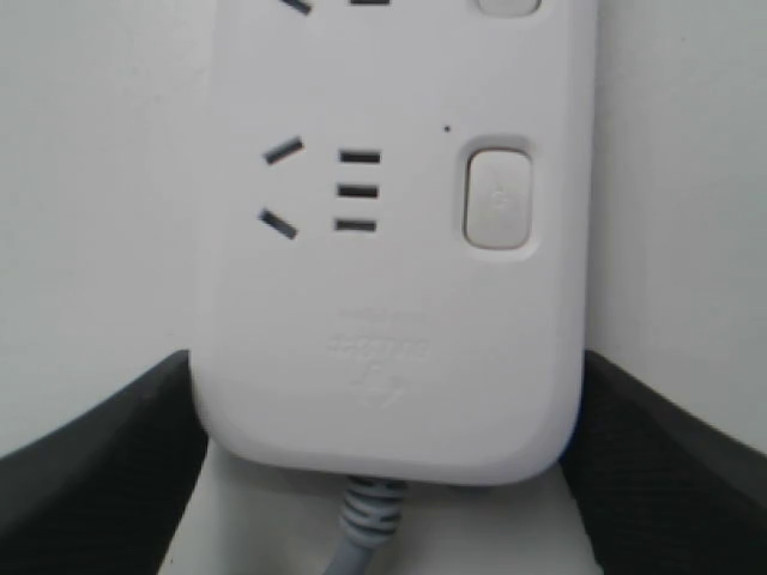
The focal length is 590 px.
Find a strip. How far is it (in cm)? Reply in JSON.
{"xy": [384, 300], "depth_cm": 10.3}
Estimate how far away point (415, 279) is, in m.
0.102
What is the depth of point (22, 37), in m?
0.143
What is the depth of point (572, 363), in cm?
10.0
